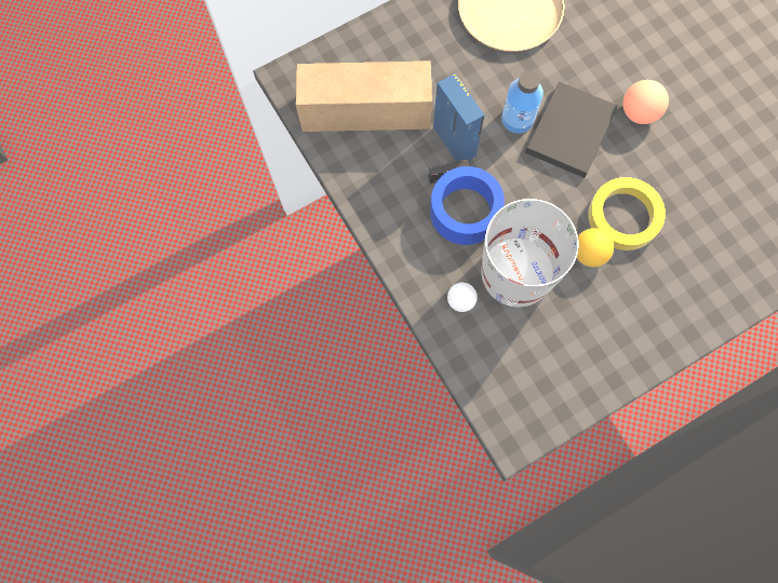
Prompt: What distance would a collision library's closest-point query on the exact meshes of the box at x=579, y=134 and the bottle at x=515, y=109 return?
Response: 0.008 m

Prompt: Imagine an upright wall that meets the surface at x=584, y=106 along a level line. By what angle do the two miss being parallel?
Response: 90°

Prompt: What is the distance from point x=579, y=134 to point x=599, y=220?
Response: 0.146 m

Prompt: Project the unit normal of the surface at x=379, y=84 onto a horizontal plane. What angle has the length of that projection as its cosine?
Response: 90°

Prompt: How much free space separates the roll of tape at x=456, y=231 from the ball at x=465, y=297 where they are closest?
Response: 0.067 m

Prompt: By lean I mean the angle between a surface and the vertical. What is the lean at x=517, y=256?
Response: 90°

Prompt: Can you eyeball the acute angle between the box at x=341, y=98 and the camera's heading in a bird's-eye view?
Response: 88°

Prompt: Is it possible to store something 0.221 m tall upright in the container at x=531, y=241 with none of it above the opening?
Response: No

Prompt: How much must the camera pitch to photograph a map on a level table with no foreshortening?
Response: 16°

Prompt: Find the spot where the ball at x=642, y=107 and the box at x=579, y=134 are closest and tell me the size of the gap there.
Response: 0.008 m

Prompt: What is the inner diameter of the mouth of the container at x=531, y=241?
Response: 0.119 m

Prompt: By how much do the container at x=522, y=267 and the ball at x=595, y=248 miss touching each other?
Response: 0.029 m

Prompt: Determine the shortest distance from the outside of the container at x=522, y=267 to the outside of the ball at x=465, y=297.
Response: 0.019 m

